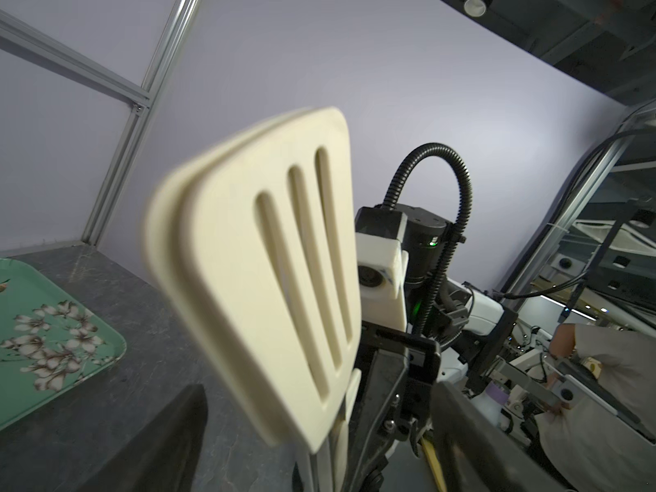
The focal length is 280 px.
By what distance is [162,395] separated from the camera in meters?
0.47

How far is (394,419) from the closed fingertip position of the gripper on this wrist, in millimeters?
113

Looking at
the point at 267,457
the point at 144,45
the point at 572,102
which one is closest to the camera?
the point at 267,457

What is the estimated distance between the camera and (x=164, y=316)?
0.63 metres

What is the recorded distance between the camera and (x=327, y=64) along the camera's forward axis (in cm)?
67.2

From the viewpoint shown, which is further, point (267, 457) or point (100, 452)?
point (267, 457)

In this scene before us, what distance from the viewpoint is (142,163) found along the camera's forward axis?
72.5 centimetres

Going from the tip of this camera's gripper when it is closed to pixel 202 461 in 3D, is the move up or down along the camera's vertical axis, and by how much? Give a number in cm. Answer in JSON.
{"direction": "down", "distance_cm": 25.8}

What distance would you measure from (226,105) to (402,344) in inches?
28.10

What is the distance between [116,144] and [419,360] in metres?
0.85

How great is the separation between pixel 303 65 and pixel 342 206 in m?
0.72

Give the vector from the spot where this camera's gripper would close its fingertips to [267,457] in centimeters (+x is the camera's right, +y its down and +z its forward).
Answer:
(-10.1, 29.9, 39.1)

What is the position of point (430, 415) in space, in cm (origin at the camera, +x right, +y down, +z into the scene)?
(3.0, 4.7, 8.4)

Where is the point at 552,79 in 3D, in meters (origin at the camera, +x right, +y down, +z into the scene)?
(0.519, -0.363, 0.666)

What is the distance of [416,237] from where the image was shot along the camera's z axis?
23.1 centimetres

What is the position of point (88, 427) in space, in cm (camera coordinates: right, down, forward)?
(-33.0, 23.4, 36.5)

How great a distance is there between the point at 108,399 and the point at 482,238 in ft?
2.73

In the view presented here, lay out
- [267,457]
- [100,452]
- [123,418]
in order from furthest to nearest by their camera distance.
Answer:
[267,457]
[123,418]
[100,452]

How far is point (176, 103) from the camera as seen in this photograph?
27.48 inches

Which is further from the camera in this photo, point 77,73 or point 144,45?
point 144,45

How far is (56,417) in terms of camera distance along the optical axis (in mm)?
353

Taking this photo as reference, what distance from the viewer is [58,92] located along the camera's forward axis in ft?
1.65

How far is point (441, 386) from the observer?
0.09m

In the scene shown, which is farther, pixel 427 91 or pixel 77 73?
pixel 427 91

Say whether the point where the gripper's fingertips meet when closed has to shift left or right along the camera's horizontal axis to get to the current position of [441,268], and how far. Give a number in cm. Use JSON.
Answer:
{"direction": "right", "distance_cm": 10.2}

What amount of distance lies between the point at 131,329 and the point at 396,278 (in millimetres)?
609

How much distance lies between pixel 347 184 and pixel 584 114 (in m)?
0.89
